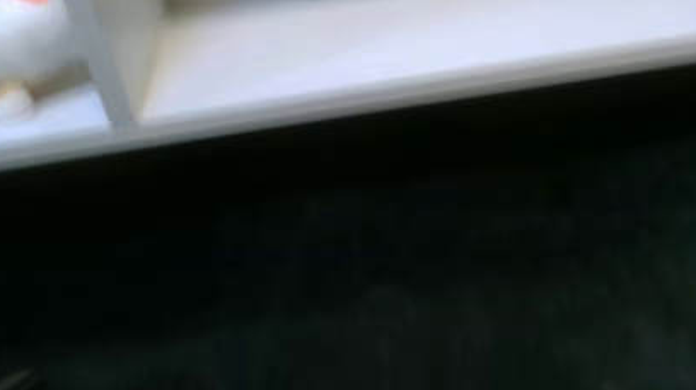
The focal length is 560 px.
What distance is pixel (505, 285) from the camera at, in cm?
27.5

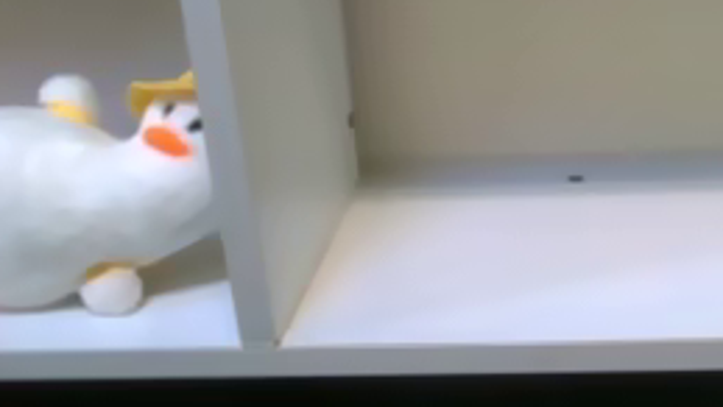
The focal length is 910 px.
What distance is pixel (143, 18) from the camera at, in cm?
47.7

